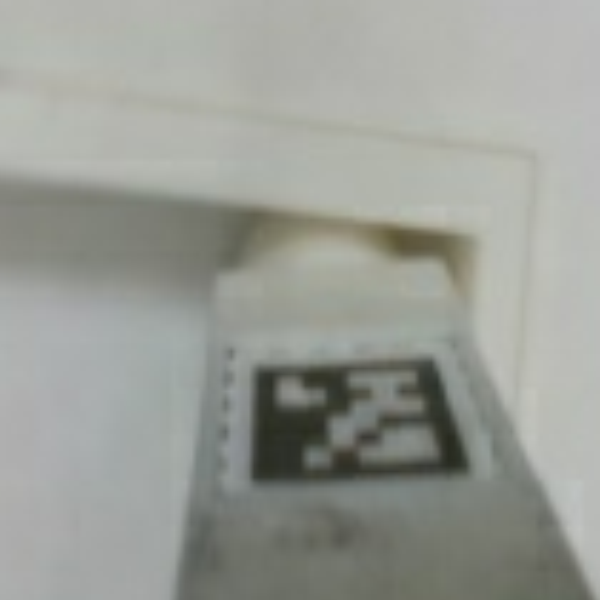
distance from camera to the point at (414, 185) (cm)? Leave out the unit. 11.4
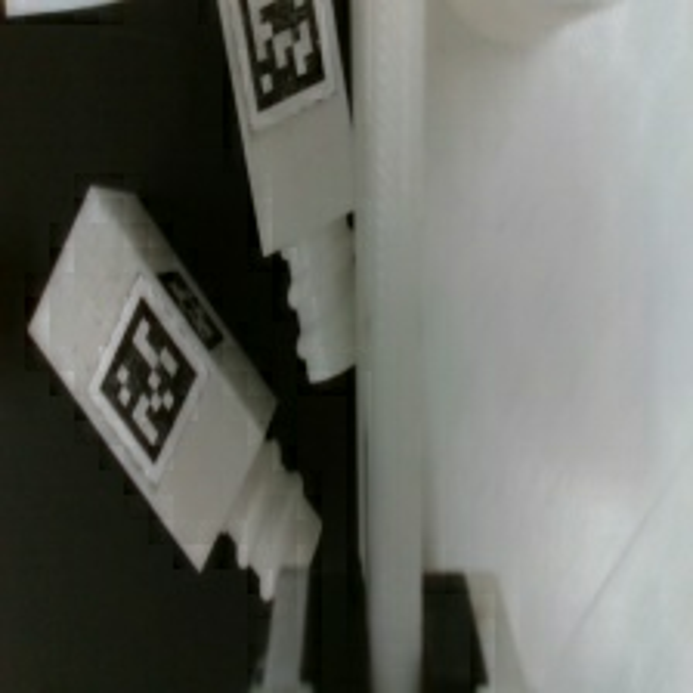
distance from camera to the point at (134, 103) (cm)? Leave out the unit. 16.6
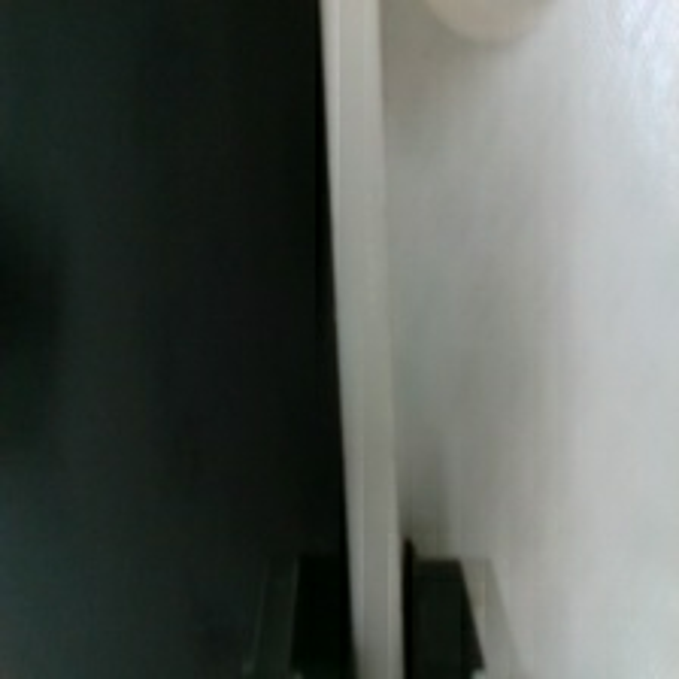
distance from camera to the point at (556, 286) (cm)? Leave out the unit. 7.0
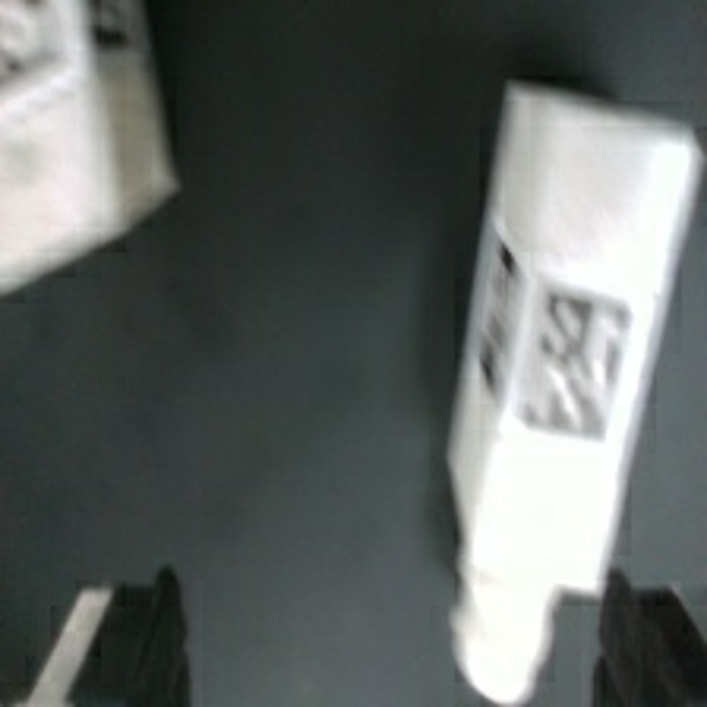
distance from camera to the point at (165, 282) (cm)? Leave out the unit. 16.3
